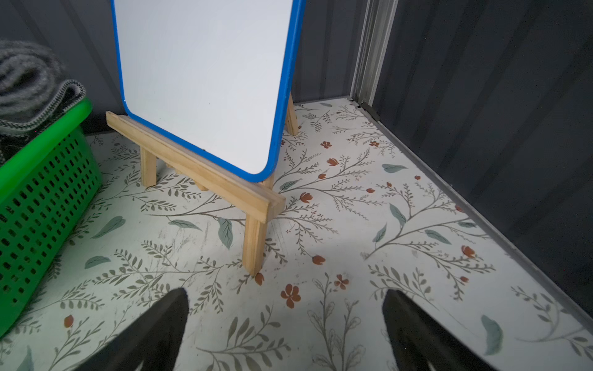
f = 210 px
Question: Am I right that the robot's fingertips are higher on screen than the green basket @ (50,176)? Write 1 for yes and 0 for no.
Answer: 0.

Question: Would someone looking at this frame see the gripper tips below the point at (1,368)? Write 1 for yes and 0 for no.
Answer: 0.

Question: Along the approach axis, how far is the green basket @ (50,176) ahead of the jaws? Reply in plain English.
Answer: Looking down the gripper's axis, the fingertips are behind the green basket @ (50,176) by 10.8 centimetres.

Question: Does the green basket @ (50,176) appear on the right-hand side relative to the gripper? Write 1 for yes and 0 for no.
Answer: 0

